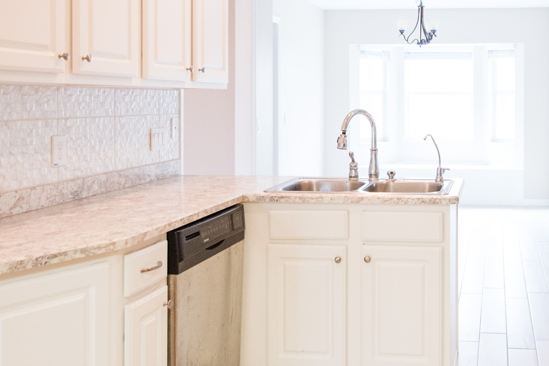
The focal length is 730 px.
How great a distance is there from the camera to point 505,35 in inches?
345

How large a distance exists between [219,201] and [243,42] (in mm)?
2717

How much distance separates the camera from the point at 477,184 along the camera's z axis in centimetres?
899

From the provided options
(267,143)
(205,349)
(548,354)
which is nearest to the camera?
(205,349)

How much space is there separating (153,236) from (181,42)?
1.09 metres

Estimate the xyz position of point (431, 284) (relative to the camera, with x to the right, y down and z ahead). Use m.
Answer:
(0.62, 0.40, 2.86)

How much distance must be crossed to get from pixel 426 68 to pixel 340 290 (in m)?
7.49

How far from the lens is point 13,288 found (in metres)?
1.80

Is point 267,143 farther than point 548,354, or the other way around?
point 267,143

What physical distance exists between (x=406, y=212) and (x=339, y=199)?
0.27 m

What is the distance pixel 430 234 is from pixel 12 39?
66.5 inches

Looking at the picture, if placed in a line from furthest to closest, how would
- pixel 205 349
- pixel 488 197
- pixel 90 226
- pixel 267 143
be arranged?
pixel 488 197 > pixel 267 143 > pixel 205 349 > pixel 90 226

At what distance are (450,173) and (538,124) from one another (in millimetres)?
1240

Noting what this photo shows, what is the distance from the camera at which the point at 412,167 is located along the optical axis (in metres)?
9.55

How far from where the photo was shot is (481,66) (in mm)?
9615

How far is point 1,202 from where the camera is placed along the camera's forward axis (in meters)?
2.43

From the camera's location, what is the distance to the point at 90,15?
2340mm

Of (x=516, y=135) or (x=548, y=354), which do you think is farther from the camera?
(x=516, y=135)

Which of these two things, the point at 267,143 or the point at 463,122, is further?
the point at 463,122

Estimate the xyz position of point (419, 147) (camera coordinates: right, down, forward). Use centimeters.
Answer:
(205, -50, 1015)

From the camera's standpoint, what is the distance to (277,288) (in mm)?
3019

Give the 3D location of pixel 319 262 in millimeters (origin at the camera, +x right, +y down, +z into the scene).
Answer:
(185, 325, 2970)

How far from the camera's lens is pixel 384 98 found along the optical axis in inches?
395
